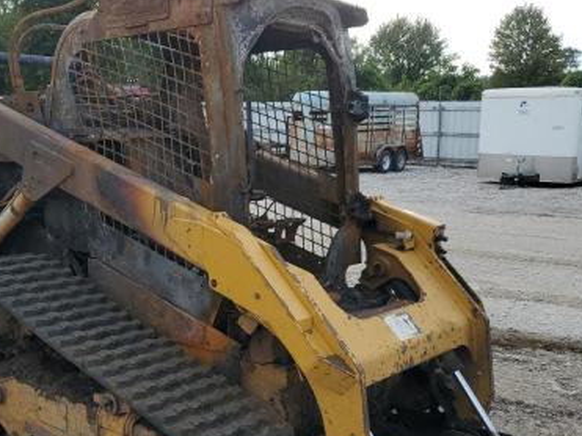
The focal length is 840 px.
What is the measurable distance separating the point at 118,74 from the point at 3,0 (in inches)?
1893

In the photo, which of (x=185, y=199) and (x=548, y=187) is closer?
(x=185, y=199)

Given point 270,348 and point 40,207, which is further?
point 40,207

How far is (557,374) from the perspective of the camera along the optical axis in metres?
6.02

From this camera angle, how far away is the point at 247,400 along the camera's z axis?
3560 millimetres

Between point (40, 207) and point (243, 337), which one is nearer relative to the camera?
point (243, 337)

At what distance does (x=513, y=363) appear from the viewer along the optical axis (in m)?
6.25

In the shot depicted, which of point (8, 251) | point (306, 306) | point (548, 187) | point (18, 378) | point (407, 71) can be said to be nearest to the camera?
point (306, 306)

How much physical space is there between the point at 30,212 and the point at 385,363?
2.19 meters

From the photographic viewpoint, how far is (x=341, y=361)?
326 cm

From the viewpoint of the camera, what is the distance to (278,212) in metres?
4.73

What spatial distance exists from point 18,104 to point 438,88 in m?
44.5

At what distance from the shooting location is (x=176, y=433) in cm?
322

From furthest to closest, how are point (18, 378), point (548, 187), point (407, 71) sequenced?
1. point (407, 71)
2. point (548, 187)
3. point (18, 378)

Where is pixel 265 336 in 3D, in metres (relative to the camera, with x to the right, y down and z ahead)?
(-0.11, 0.52, 3.66)

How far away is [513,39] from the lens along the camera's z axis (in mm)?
64180

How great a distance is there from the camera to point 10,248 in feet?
15.5

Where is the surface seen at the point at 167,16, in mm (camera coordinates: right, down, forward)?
(-573, -927, 3918)

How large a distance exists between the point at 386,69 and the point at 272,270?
78.0 m

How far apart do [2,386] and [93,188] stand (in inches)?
42.8

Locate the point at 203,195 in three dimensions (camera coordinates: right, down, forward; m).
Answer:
(-0.41, -0.11, 3.89)

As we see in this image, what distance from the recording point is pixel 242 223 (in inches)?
155

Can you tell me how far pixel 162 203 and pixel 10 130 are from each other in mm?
1190
